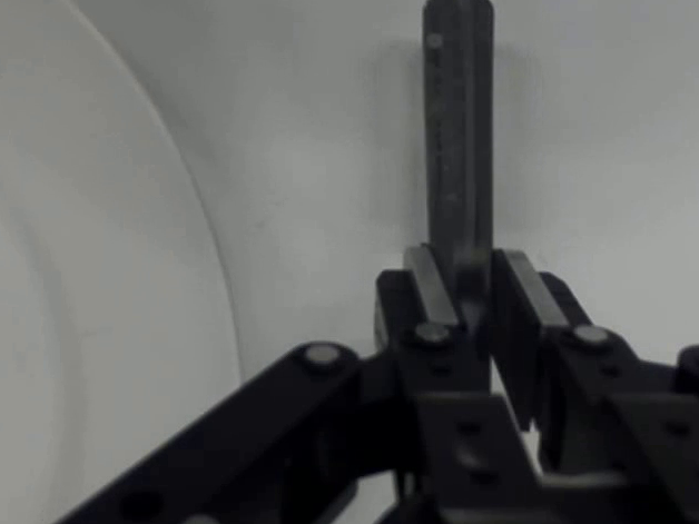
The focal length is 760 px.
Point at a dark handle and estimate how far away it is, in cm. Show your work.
Location: (460, 120)
Edges: (424, 146), (492, 146)
Apparent span = 492 − 424 = 68 px
True span ≈ 1.5 cm
Depth = focal length × true span ÷ apparent span = 760 × 1.5 ÷ 68 = 16.8 cm
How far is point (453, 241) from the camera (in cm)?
16.6
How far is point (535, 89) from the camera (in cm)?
18.1
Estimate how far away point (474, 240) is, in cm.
16.6
